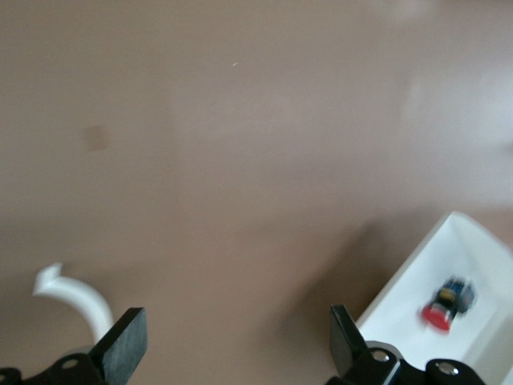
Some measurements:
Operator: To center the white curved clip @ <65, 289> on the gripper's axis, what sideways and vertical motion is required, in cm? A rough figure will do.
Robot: Left 24 cm, down 8 cm
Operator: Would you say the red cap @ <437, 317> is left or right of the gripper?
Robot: Right
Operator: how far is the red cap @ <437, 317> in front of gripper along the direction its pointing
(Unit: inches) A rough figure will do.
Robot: 10 in
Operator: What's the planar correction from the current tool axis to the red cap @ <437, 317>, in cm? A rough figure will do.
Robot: Right 25 cm, down 13 cm
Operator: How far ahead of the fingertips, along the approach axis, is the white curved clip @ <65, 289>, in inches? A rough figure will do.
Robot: 9 in
